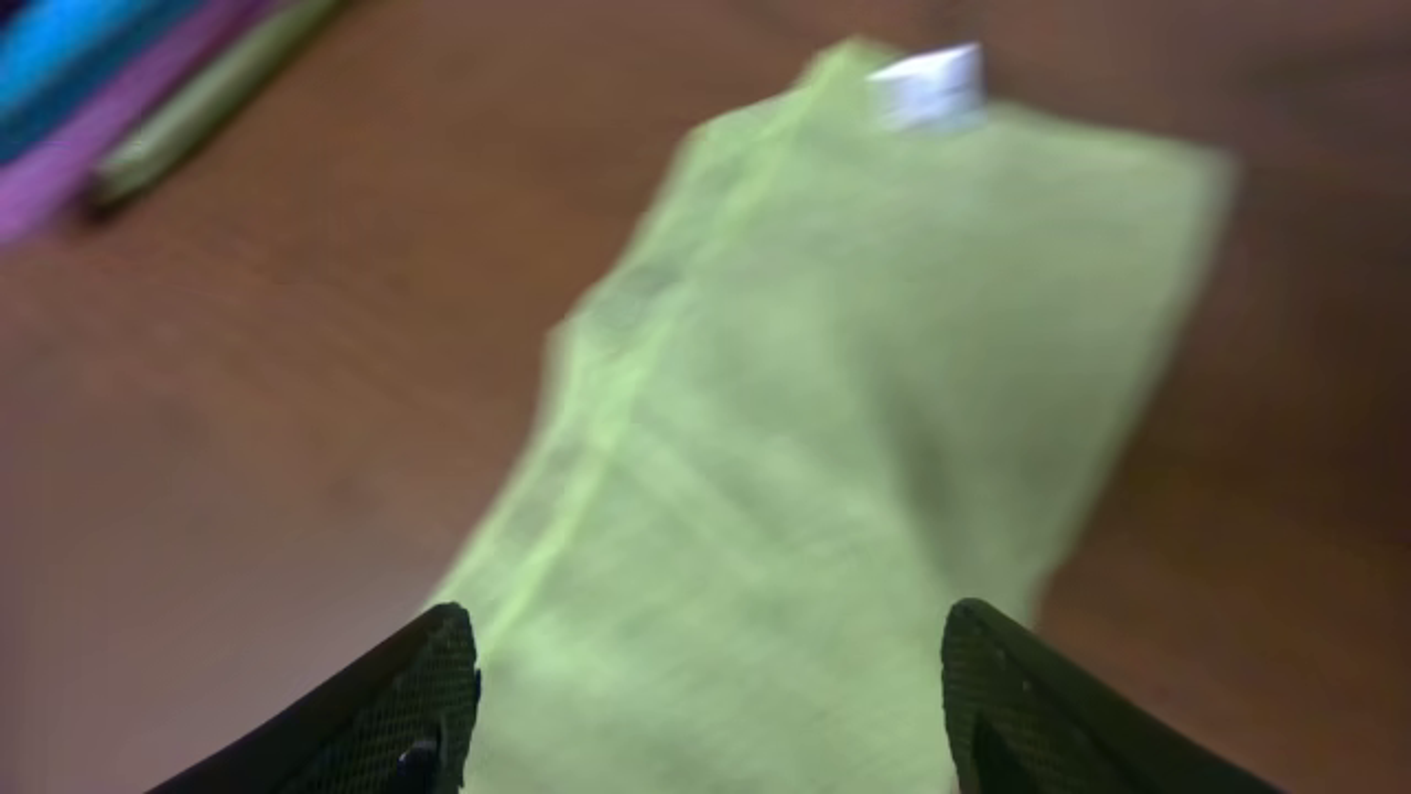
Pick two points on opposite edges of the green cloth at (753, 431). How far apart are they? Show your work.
Physical size ~ 16.9 cm
Opposite edges: (556, 339), (1050, 569)
Size in the image = sqrt((1050 - 556)**2 + (569 - 339)**2) = 545 px
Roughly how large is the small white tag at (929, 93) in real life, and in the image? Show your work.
Physical size ~ 3.2 cm
Opposite edges: (883, 106), (979, 81)
Size in the image = sqrt((979 - 883)**2 + (106 - 81)**2) = 99 px
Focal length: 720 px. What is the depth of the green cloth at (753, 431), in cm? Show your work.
Distance = focal length * physical size / size in the image = 720 * 16.9 / 545 = 22.3 cm
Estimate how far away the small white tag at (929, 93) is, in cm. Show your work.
Distance = focal length * physical size / size in the image = 720 * 3.2 / 99 = 23.3 cm
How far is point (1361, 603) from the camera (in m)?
0.182
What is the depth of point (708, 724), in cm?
20.9
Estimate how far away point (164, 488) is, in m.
0.267
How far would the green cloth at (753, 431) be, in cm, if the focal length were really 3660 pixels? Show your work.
Distance = focal length * physical size / size in the image = 3660 * 16.9 / 545 = 113.5 cm
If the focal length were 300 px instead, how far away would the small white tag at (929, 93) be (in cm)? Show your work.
Distance = focal length * physical size / size in the image = 300 * 3.2 / 99 = 9.7 cm
